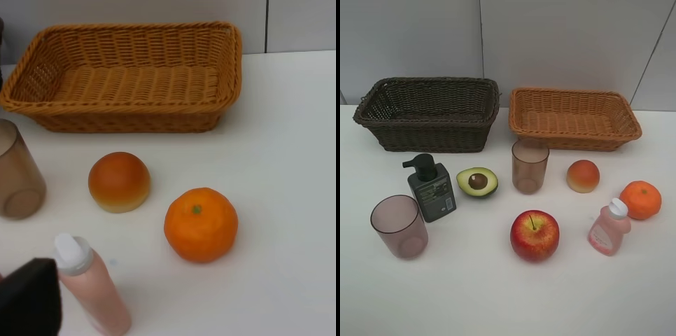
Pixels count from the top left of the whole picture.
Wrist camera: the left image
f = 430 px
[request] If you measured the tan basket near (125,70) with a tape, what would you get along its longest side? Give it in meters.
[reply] 0.299 meters
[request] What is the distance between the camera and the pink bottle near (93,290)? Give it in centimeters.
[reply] 32.5 centimeters
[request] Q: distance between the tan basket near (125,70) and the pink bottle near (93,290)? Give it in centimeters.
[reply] 40.9 centimeters
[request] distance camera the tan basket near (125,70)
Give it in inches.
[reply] 25.7 inches
